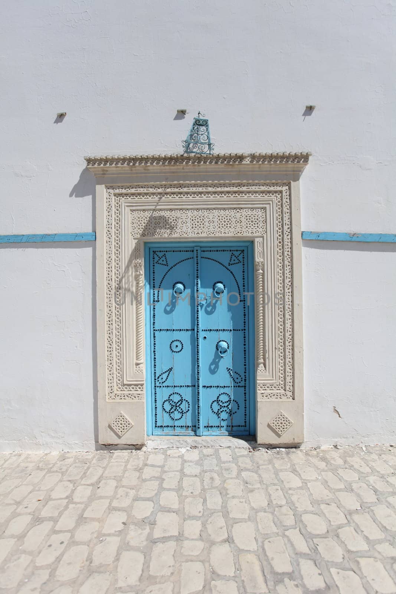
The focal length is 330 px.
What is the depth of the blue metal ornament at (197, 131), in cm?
297.1
